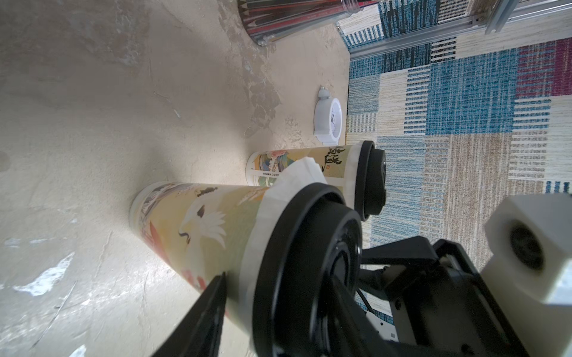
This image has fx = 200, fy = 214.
Input: How should I move, left or right, to get my gripper in line with the white clock at pixel <327, 119>? Use a full sentence.
Output: Horizontally, the white clock at pixel <327, 119> is offset from the gripper to the right.
Input: how far are the fingertips from the black lid at pixel <309, 262> in mm? Use a full sentence.
Output: Right now, the black lid at pixel <309, 262> is 28 millimeters from the gripper tips.
Input: After going 1000 millimeters forward, am I still short of the white clock at pixel <327, 119>? Return a boolean.
Output: false
